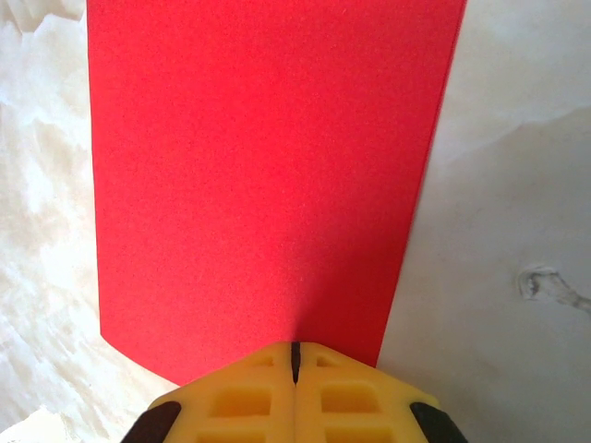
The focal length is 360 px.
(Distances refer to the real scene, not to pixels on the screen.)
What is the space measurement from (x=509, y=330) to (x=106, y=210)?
0.12 m

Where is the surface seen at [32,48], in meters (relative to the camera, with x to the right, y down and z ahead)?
(-0.090, -0.060, 0.122)

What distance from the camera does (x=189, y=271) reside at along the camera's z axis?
4.24 inches

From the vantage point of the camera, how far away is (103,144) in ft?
0.38

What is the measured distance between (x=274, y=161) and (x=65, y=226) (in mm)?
102

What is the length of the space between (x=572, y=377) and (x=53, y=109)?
0.530 ft

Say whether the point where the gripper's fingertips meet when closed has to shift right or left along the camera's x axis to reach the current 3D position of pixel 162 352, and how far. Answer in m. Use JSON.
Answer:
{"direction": "left", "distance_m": 0.046}

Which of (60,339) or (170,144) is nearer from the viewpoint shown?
(170,144)

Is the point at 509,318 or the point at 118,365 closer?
the point at 509,318

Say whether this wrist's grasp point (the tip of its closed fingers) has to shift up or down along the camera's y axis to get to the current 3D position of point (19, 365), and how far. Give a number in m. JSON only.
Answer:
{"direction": "down", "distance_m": 0.041}

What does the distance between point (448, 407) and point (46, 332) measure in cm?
17.7

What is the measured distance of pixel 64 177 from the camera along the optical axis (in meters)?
0.13

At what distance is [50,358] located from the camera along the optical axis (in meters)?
0.17

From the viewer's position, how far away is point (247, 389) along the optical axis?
0.232 ft

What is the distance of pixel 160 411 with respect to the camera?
61 millimetres

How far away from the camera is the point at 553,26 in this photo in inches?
2.13

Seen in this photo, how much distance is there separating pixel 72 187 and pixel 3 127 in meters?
0.05

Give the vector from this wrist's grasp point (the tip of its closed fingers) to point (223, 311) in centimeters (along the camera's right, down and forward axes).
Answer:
(-2.1, -1.1, 1.1)

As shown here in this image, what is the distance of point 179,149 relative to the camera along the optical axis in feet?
0.32

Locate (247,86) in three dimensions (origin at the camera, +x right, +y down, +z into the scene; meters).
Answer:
(-0.011, -0.032, 0.083)

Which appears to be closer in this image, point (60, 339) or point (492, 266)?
point (492, 266)

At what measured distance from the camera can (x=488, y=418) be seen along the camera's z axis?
73mm

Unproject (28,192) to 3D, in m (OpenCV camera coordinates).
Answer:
(-0.110, -0.014, 0.147)

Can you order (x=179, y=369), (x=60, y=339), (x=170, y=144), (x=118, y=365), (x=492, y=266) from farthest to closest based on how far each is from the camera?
(x=60, y=339) > (x=118, y=365) > (x=179, y=369) > (x=170, y=144) > (x=492, y=266)

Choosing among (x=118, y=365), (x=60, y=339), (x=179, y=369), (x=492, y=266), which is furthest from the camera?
(x=60, y=339)

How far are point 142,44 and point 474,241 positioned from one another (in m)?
0.10

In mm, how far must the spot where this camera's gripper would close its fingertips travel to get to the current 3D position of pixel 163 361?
58
